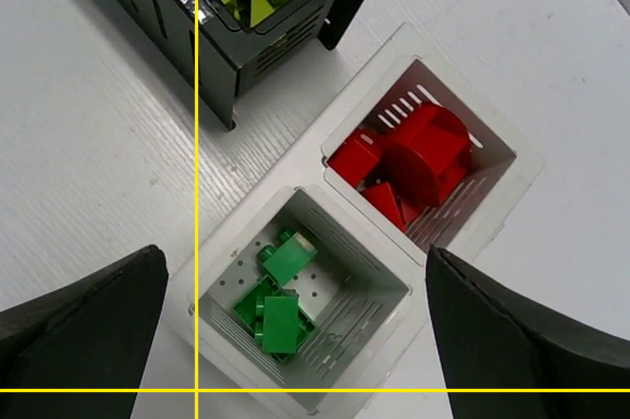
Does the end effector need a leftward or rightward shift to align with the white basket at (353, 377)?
Right

